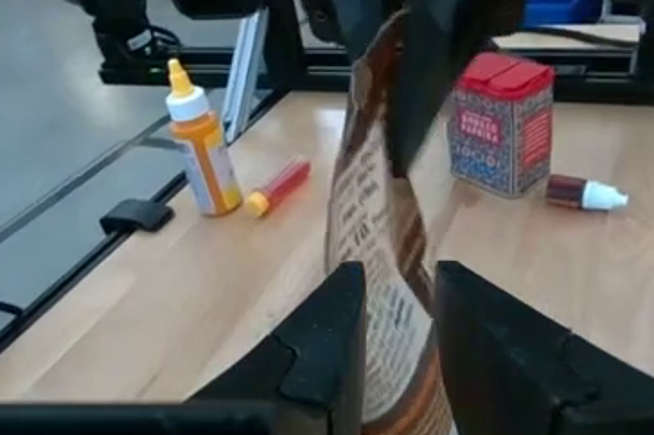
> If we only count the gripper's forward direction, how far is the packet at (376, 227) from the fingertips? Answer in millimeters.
31 mm more.
